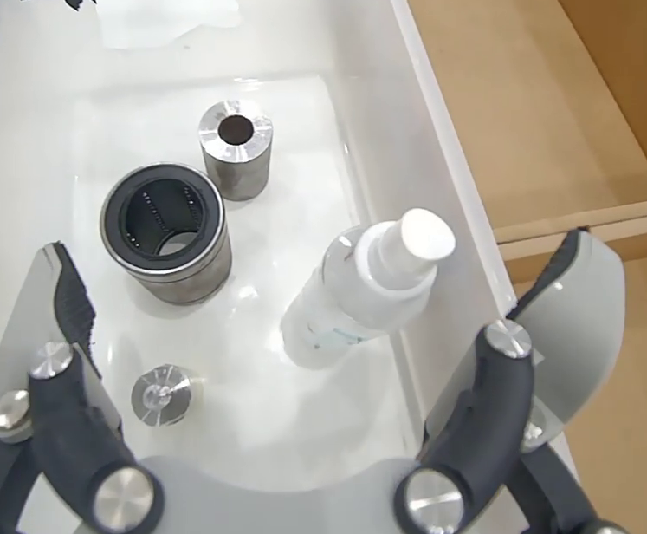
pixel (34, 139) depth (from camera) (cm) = 22.4
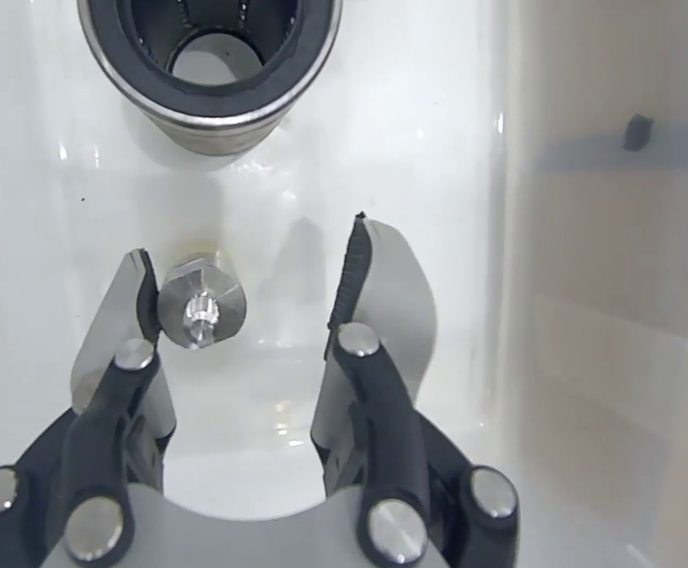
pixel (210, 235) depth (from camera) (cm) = 14.5
